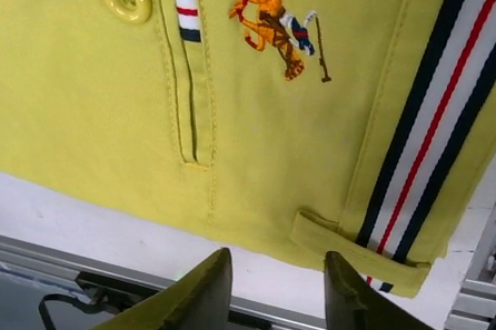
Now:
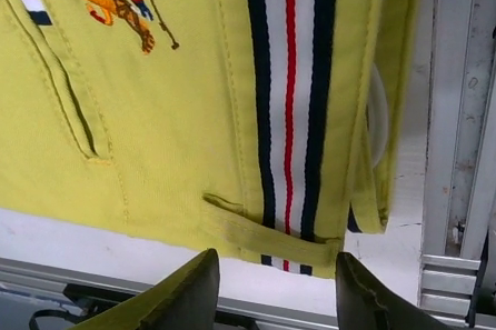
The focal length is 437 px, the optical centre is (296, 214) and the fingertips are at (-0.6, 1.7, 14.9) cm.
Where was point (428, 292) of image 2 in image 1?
[454, 313]
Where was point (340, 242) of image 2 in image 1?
[429, 267]
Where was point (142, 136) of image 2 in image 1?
[253, 149]
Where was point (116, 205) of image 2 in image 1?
[201, 208]
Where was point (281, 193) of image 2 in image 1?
[384, 217]
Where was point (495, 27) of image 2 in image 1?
out of view
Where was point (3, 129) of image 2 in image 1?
[106, 126]
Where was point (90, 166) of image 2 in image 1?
[185, 169]
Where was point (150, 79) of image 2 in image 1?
[282, 102]
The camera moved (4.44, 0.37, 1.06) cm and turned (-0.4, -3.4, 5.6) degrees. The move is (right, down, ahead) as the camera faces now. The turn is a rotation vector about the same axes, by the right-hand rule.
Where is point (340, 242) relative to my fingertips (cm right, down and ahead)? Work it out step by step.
Match in image 1: (429, 267)
Lens distortion: small
Corrected for the turn = (429, 267) rotated by (0.4, 3.4, -5.6) degrees = (462, 250)
Parallax in x = 462 − 340 = 122 px
Pixels from centre = 462 − 296 = 166 px
Depth = (focal length × move right − pixels from centre × move ahead) ÷ parallax = (437 × 4.44 − 166 × 1.06) ÷ 122 = (1940.28 − 175.96) ÷ 122 = 1764.32 ÷ 122 = 14.5 cm
Right of the camera = (x − centre x) × depth ÷ focal length = (340 − 296) × 14.5 ÷ 437 = 1.5 cm
Down from the camera = (y − centre y) × depth ÷ focal length = (242 − 214) × 14.5 ÷ 437 = 0.9 cm
Offset = (right, down, depth) − fingertips = (1.5, 0.9, 14.5) − (-0.6, 1.7, 14.9) = (2.1, -0.8, -0.4) cm
Would the fingertips close on that exact spot? maybe
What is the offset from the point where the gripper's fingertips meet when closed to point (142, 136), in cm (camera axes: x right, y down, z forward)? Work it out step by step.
Match in image 1: (253, 149)
Lens distortion: small
Corrected for the turn = (253, 149) rotated by (0.4, 3.4, -5.6) degrees = (273, 149)
Parallax in x = 273 − 142 = 131 px
Pixels from centre = 273 − 296 = -23 px
Depth = (focal length × move right − pixels from centre × move ahead) ÷ parallax = (437 × 4.44 − (-23) × 1.06) ÷ 131 = (1940.28 − (-24.38)) ÷ 131 = 1964.66 ÷ 131 = 15.0 cm
Right of the camera = (x − centre x) × depth ÷ focal length = (142 − 296) × 15.0 ÷ 437 = -5.3 cm
Down from the camera = (y − centre y) × depth ÷ focal length = (136 − 214) × 15.0 ÷ 437 = -2.7 cm
Offset = (right, down, depth) − fingertips = (-5.3, -2.7, 15.0) − (-0.6, 1.7, 14.9) = (-4.7, -4.4, 0.1) cm
Would the fingertips close on that exact spot? no
